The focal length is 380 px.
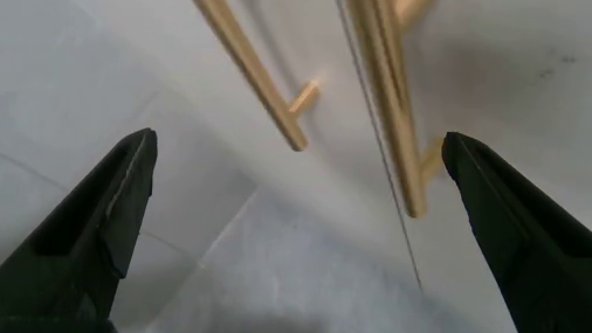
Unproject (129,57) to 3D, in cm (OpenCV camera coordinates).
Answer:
(-23.0, -15.1, 50.9)

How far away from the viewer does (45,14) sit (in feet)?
1.370

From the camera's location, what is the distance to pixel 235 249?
0.889 metres

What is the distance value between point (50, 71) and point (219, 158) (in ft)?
1.090

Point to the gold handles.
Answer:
(381, 70)

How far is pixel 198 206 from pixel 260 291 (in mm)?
234

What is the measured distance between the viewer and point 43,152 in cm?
49.5

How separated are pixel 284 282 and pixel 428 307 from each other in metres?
0.284

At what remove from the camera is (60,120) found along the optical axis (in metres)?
0.490

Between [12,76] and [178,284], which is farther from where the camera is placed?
[178,284]

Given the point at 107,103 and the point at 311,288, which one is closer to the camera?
the point at 107,103

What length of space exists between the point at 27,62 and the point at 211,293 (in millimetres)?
612

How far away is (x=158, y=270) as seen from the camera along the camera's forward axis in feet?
2.504

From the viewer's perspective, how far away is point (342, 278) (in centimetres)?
77.7

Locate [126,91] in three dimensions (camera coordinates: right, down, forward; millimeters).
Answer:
(-243, -108, 531)

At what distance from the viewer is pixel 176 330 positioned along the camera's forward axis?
33.19 inches

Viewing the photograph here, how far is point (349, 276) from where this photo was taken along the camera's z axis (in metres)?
0.769

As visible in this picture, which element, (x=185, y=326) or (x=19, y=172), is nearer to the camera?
(x=19, y=172)
